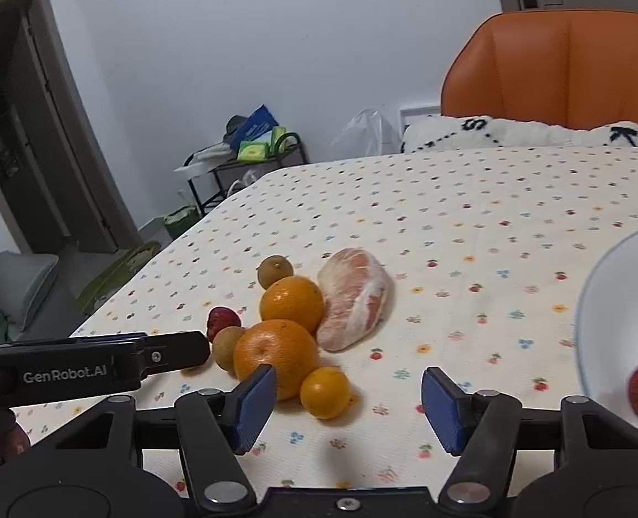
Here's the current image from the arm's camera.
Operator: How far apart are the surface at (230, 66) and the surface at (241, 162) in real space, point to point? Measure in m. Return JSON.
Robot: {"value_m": 0.52}
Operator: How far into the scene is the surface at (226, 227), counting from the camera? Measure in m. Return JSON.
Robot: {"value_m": 0.45}
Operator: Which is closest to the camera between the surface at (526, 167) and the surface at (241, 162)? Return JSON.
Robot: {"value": "surface at (526, 167)"}
